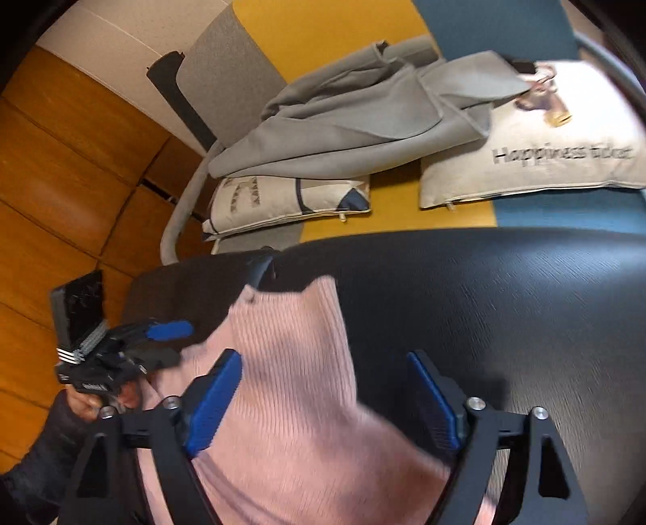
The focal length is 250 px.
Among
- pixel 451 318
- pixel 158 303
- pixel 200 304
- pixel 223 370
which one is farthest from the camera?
pixel 158 303

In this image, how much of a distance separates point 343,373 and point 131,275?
117.5 cm

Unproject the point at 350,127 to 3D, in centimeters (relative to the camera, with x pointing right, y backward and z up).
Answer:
(4.9, -36.0, 26.6)

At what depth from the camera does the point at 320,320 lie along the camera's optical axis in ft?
0.521

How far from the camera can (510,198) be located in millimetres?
287

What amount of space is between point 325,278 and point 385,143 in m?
0.283

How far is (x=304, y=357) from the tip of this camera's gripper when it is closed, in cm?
3.0

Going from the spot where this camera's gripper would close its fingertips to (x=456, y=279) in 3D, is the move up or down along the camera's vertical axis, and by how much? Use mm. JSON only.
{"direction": "up", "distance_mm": 40}

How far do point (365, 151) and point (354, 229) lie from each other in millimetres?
145

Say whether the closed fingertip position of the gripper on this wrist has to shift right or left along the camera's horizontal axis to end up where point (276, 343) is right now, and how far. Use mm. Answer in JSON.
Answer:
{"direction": "left", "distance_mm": 32}

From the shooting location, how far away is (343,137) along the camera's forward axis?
1.211ft

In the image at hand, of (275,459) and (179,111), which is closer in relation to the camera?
(275,459)

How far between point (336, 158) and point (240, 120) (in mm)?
487

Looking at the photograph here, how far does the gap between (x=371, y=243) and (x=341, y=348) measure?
0.082 metres

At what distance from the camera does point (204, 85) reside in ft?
1.754

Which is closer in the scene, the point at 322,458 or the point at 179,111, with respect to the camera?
the point at 322,458

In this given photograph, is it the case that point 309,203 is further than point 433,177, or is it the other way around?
point 309,203

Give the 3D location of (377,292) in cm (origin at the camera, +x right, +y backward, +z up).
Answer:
(3.7, -16.4, -0.5)

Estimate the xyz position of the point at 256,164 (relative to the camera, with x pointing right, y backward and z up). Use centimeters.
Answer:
(-15.0, -51.2, 27.6)

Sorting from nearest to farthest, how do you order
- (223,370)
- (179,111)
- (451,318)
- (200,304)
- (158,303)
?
(223,370), (451,318), (200,304), (158,303), (179,111)

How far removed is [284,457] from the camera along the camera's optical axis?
14.0cm

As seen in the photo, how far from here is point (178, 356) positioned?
19.2 centimetres

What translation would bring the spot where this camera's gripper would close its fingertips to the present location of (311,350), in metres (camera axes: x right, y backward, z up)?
(-0.007, -0.026, -0.006)

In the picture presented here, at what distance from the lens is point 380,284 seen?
0.165 meters

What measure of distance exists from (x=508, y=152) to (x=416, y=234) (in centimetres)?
26.2

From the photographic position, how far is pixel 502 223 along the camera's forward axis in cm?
29.2

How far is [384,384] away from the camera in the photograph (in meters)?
0.136
